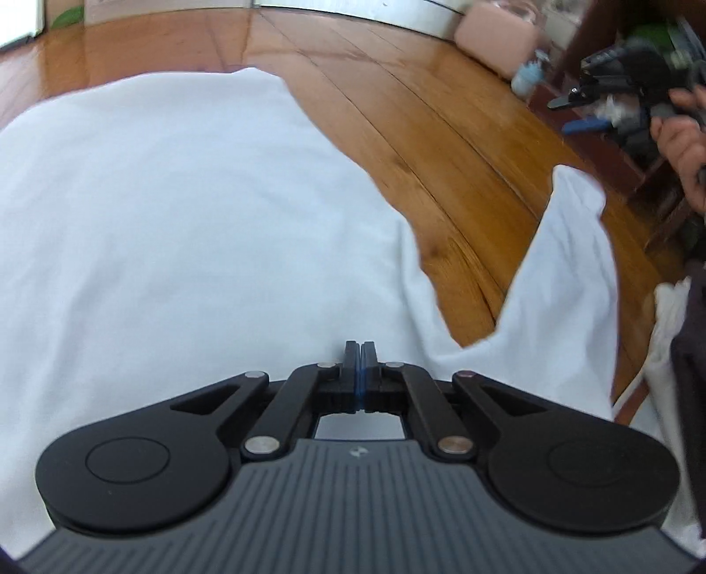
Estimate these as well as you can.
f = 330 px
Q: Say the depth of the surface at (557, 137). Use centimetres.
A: 58.0 centimetres.
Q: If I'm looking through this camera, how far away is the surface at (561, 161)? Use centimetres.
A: 48.1 centimetres.
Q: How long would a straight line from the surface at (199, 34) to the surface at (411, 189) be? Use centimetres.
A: 46.8 centimetres.
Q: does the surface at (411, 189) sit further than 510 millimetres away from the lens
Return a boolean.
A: False
